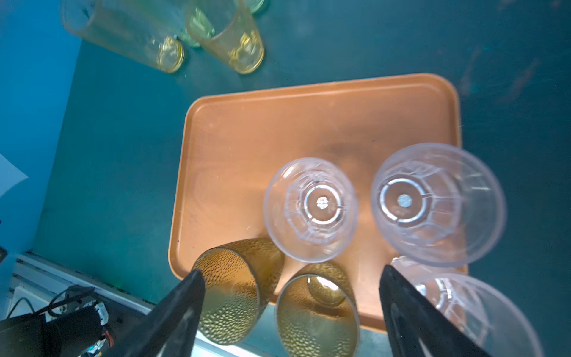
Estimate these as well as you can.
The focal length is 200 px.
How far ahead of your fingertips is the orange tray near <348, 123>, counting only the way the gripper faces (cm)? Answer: 19.7 cm or so.
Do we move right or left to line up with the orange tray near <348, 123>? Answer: The orange tray near <348, 123>? right.
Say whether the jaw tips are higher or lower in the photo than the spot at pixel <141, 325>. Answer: In the photo, the jaw tips appear higher than the spot at pixel <141, 325>.
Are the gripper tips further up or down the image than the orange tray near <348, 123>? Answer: The gripper tips are further down in the image.
